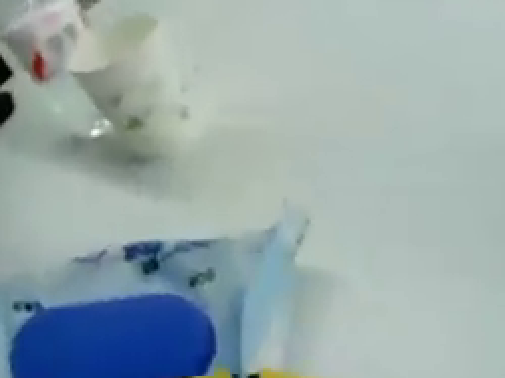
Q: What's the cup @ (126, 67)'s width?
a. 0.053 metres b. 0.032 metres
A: a.
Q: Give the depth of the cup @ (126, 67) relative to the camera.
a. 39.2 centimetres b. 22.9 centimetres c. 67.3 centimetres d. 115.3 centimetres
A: b.
